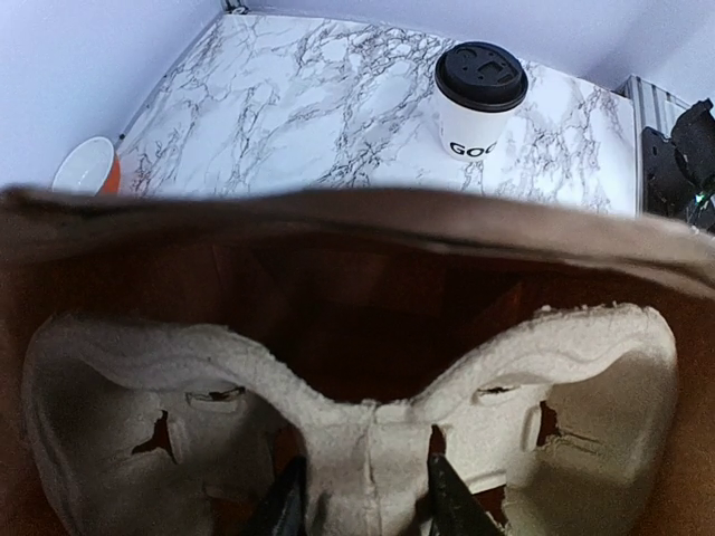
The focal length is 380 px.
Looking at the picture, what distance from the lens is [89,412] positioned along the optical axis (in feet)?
0.26

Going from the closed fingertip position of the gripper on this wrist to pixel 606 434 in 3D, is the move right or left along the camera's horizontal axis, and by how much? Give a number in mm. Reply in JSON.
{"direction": "right", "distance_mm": 78}

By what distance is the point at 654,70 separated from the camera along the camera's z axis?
41.0 centimetres

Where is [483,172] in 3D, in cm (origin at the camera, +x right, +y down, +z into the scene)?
(13.3, -11.5, 39.7)

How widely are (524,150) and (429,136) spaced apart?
0.12 metres

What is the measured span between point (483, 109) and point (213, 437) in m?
0.32

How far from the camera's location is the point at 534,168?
39.4 cm

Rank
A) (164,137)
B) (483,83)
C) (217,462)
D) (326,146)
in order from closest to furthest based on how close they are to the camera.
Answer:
(217,462)
(483,83)
(326,146)
(164,137)

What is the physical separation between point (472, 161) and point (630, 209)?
20.6 cm

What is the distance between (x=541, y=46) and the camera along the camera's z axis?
1.542 feet

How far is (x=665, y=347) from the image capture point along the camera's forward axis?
0.272 feet

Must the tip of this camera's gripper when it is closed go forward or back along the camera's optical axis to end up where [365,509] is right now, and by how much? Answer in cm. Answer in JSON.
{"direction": "back", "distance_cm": 2.8}

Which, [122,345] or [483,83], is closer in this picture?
[122,345]

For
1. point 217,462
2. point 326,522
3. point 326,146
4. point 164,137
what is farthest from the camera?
point 164,137

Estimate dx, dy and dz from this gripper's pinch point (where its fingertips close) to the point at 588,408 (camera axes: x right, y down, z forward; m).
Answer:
(0.072, -0.010, 0.011)

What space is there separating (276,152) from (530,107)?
0.33 metres

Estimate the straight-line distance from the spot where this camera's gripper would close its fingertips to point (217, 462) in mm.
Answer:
43

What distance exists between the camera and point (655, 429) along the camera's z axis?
8.7cm

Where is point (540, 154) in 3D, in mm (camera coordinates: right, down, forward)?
(209, -143, 400)

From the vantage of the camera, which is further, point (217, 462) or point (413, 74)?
point (413, 74)

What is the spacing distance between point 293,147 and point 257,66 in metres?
0.18

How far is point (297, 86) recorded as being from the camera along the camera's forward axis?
460mm

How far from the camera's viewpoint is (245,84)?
0.47 metres

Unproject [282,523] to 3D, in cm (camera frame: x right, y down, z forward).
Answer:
(-1.6, 4.9, 6.3)

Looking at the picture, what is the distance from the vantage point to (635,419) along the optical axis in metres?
0.09

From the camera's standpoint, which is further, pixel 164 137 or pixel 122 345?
pixel 164 137

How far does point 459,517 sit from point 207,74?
0.62 metres
